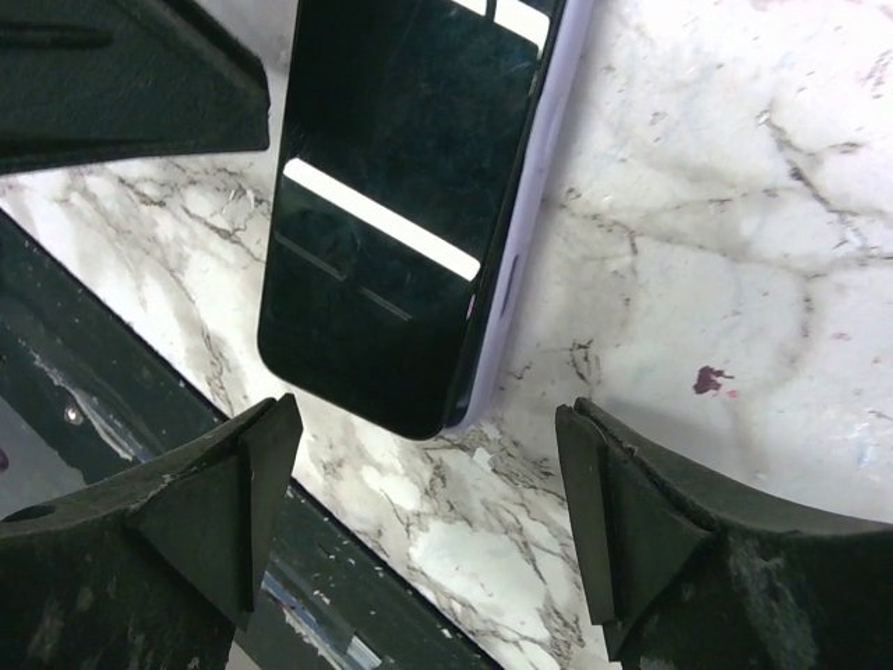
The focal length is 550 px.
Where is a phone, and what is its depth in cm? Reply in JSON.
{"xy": [426, 103], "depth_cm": 13.8}
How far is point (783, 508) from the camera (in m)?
0.073
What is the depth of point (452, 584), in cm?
20.7
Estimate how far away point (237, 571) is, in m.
0.109
